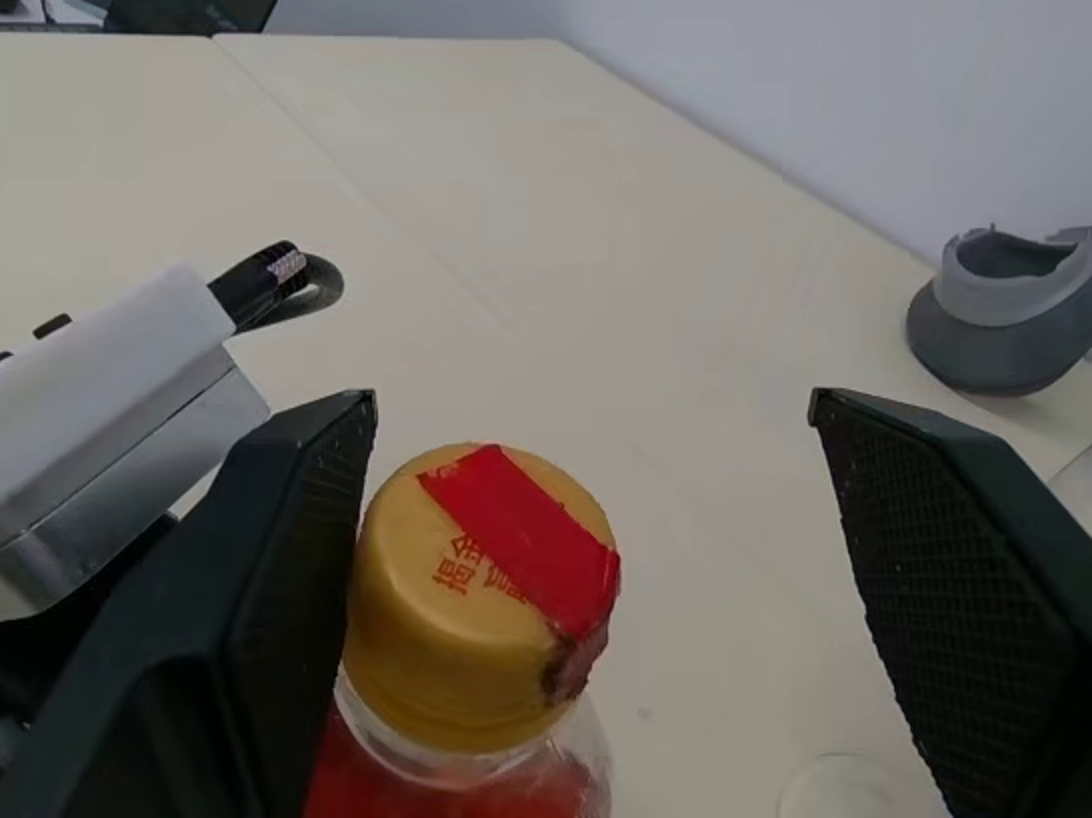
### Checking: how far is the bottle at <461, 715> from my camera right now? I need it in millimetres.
83 millimetres

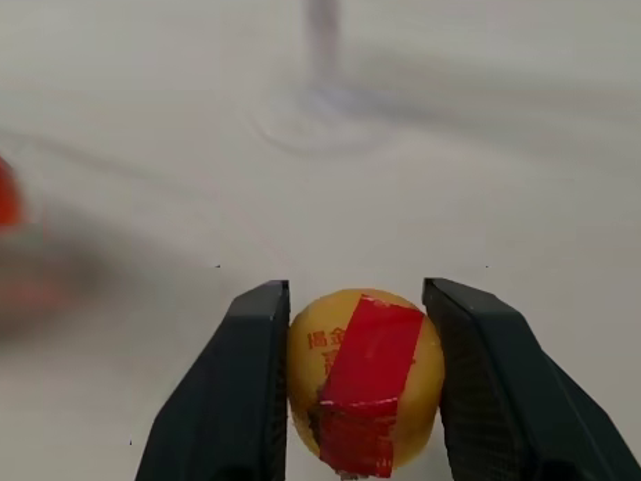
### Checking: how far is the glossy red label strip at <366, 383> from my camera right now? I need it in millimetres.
78 millimetres

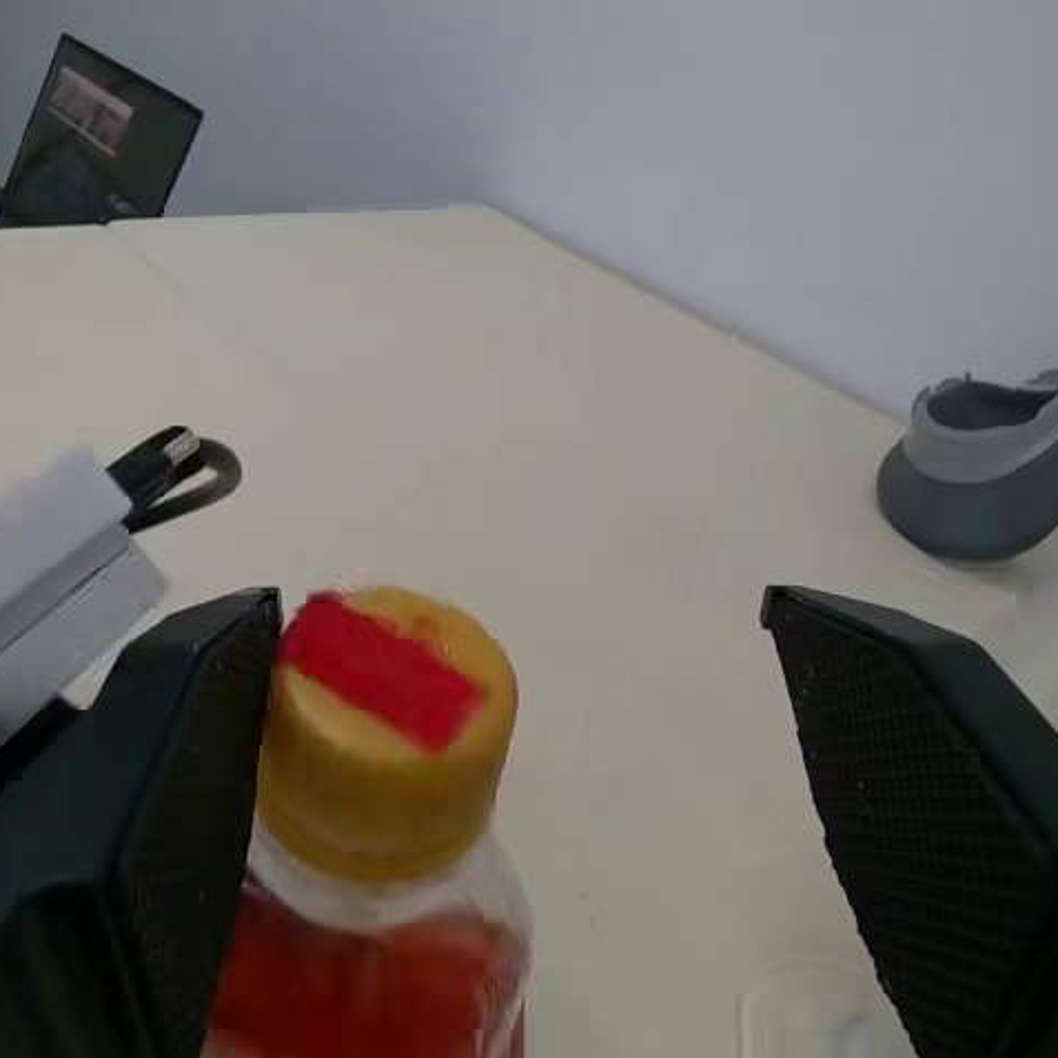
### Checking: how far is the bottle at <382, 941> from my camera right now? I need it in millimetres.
103 millimetres

